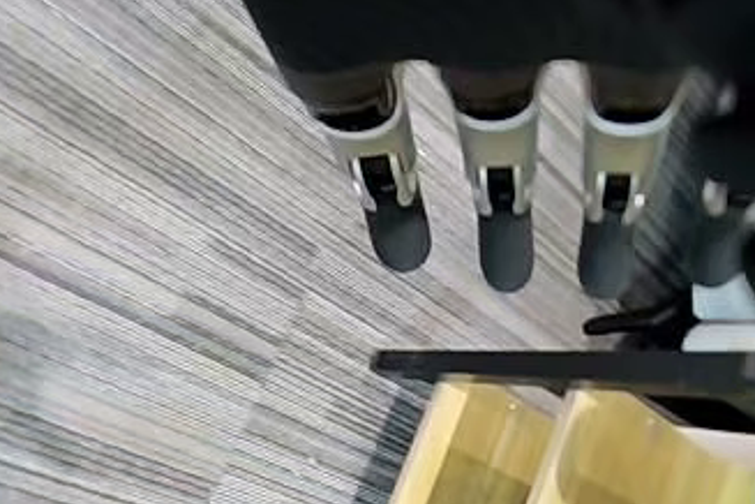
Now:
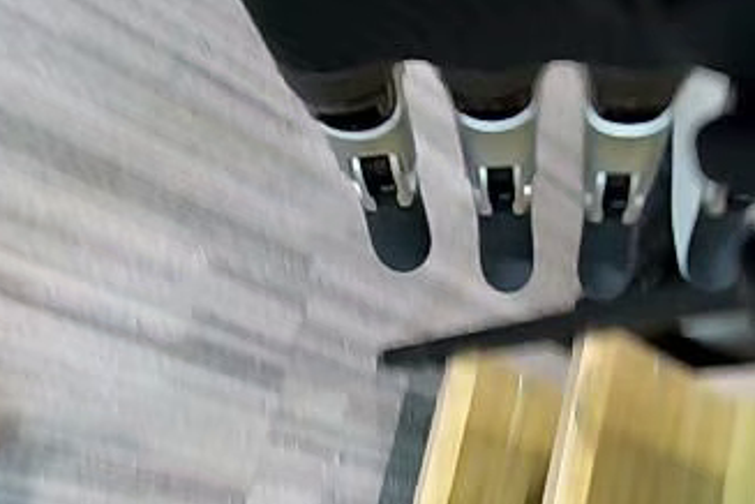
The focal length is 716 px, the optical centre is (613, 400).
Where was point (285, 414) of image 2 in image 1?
[265, 407]
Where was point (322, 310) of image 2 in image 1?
[319, 304]
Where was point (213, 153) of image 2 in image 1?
[230, 127]
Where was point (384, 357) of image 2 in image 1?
[378, 358]
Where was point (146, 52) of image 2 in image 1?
[175, 13]
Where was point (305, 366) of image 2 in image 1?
[294, 359]
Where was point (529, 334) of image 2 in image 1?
[527, 367]
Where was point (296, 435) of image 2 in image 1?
[273, 429]
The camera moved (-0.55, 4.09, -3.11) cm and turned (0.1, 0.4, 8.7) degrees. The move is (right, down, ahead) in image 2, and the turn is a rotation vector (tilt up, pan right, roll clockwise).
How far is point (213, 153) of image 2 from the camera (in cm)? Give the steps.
Same point in image 1: (230, 127)
Lens distortion: small
With the camera's turn undone = (230, 127) rotated by (-0.1, -0.4, -8.7) degrees = (187, 189)
Parallax in y = 189 - 153 = 36 px
Pixels from centre = 189 - 400 = -211 px
Depth = (focal length * move down - pixels from centre * move ahead) / parallax = (716 * 4.09 - (-211) * (-3.11)) / 36 = (2928.44 - 656.21) / 36 = 2272.23 / 36 = 63.1 cm
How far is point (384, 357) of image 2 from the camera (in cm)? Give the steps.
Same point in image 1: (378, 358)
Lens distortion: small
With the camera's turn undone = (378, 358) rotated by (-0.1, -0.4, -8.7) degrees = (369, 396)
Parallax in y = 396 - 357 = 39 px
Pixels from centre = 396 - 400 = -4 px
Depth = (focal length * move down - pixels from centre * move ahead) / parallax = (716 * 4.09 - (-4) * (-3.11)) / 39 = (2928.44 - 12.44) / 39 = 2916 / 39 = 74.8 cm
